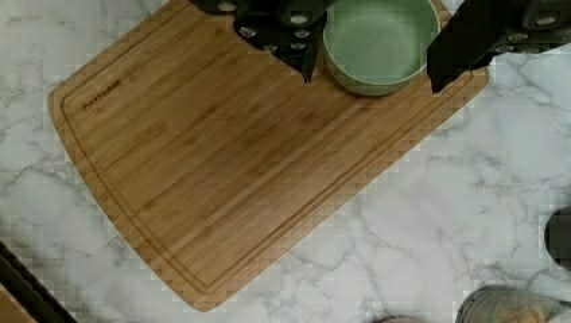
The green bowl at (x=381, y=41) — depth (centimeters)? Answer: 44.5 cm.
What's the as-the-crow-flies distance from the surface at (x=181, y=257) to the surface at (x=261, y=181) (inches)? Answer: Just about 4.4 in.
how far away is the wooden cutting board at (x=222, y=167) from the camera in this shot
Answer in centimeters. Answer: Close to 43.5 cm.
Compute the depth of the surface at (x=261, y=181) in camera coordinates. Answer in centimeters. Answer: I'd say 43.3 cm.
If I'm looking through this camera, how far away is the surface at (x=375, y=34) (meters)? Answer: Maybe 0.446 m.
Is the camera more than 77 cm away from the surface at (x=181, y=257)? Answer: No
